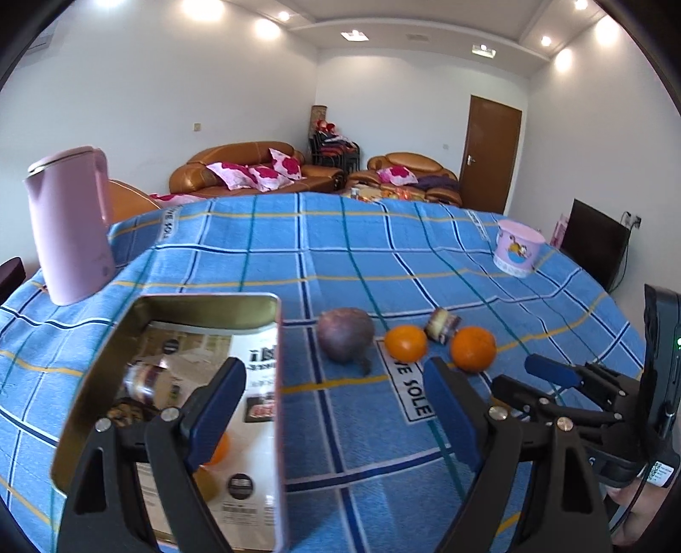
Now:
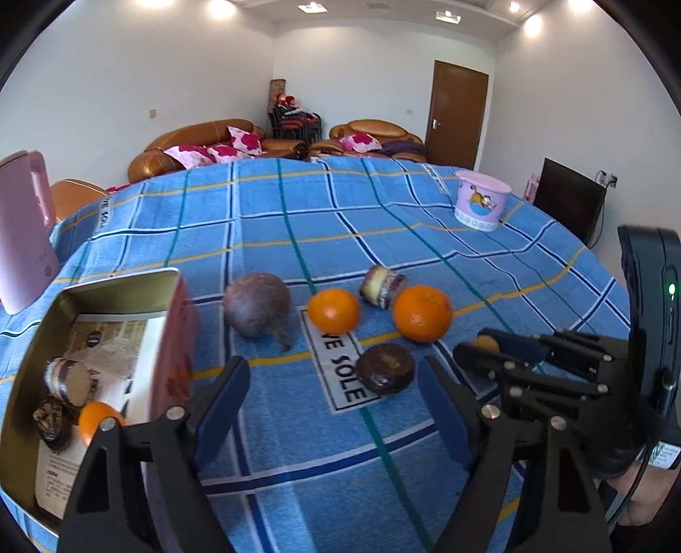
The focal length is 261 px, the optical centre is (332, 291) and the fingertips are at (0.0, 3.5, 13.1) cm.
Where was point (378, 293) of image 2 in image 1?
[440, 331]
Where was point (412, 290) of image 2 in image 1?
[467, 330]
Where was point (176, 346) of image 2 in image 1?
[282, 364]
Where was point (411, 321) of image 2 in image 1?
[466, 355]
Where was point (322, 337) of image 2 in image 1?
[395, 363]
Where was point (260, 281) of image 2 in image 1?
[355, 315]
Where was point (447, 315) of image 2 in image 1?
[493, 352]
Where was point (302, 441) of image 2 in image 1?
[386, 444]
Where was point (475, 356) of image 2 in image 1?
[513, 388]
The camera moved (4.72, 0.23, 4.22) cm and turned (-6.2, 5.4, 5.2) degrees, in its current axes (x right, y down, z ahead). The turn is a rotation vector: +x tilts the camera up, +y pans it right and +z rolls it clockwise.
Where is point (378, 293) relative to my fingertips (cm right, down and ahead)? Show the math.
Same point in image 1: (440, 331)
Lens distortion: too large to triangulate
Depth by eye ≈ 20.6 cm
Right of the camera = (x - centre x) * depth / focal length = (378 - 332) * 20.6 / 261 = 3.6 cm
Down from the camera = (y - centre y) * depth / focal length = (293 - 291) * 20.6 / 261 = 0.2 cm
Offset = (right, down, depth) - fingertips = (3.6, 0.2, 20.6) - (0.0, 3.5, 13.1) = (3.6, -3.3, 7.5) cm
Is that point where the fingertips would close? no
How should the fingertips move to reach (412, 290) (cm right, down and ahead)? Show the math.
Same point in image 1: (467, 330)
Lens distortion: too large to triangulate
Depth by eye ≈ 19.1 cm
Right of the camera = (x - centre x) * depth / focal length = (412 - 332) * 19.1 / 261 = 5.9 cm
Down from the camera = (y - centre y) * depth / focal length = (290 - 291) * 19.1 / 261 = -0.1 cm
Offset = (right, down, depth) - fingertips = (5.9, -0.1, 19.1) - (0.0, 3.5, 13.1) = (5.9, -3.6, 6.0) cm
Is that point where the fingertips would close? no
